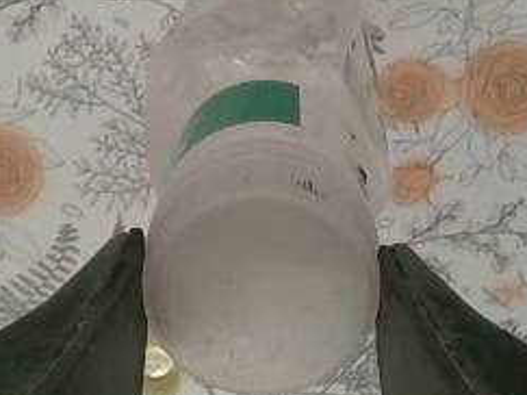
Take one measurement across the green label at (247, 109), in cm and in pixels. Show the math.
Physical size ≈ 2.5 cm
Opposite edges: (185, 128), (298, 95)
Size in pixels = √((298 − 185)² + (128 − 95)²) = 118 px
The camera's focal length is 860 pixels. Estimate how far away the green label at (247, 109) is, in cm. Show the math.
Distance = focal length × physical size ÷ size in pixels = 860 × 2.5 ÷ 118 = 18.2 cm
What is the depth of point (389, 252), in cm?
14.1
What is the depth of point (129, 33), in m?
0.342
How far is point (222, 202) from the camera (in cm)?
13.7
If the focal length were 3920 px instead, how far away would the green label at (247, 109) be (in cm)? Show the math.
Distance = focal length × physical size ÷ size in pixels = 3920 × 2.5 ÷ 118 = 83.1 cm
